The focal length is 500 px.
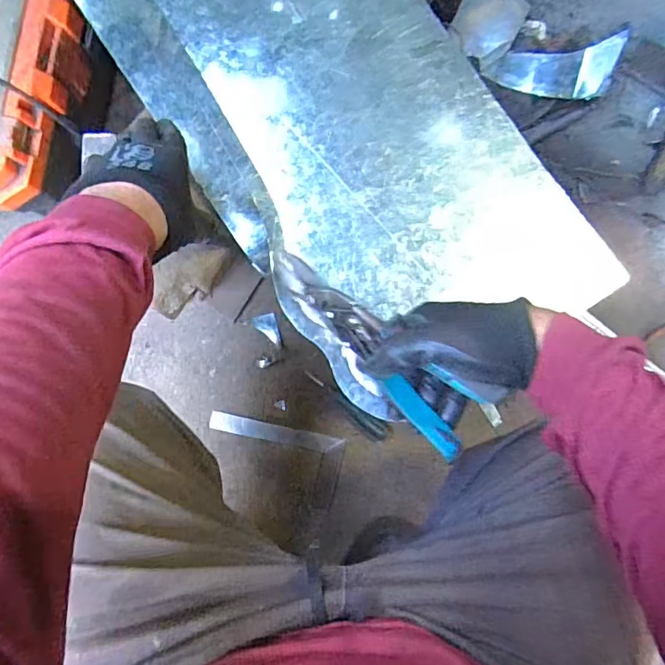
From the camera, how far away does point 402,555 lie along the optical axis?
43.3 centimetres

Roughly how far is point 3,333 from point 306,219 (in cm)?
30.9

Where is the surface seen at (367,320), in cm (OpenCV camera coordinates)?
(2.9, -1.0, 41.3)

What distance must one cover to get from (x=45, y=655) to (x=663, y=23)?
1.113 m

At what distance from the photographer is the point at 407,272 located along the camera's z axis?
0.498 meters

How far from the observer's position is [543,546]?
0.424 m

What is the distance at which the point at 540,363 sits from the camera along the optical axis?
0.335 metres

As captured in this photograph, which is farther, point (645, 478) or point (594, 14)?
point (594, 14)

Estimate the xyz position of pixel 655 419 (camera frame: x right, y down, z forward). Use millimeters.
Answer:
(190, 51, 293)

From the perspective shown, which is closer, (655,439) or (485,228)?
(655,439)

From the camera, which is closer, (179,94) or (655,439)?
(655,439)

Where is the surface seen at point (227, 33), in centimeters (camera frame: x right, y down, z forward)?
(-10.8, -30.6, 51.0)

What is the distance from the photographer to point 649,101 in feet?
2.670

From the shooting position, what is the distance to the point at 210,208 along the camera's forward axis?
0.491 m

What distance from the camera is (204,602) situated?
1.317 ft

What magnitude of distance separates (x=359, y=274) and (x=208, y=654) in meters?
0.343

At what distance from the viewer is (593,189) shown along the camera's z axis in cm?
81.6

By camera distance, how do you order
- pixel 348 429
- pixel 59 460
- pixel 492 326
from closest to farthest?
pixel 59 460 → pixel 492 326 → pixel 348 429

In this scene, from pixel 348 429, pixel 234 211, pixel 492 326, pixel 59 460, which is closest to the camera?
pixel 59 460

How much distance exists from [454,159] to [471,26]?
16.65 inches

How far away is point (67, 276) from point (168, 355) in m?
0.500

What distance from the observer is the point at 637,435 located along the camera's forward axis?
0.291 metres

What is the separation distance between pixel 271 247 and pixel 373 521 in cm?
48.8
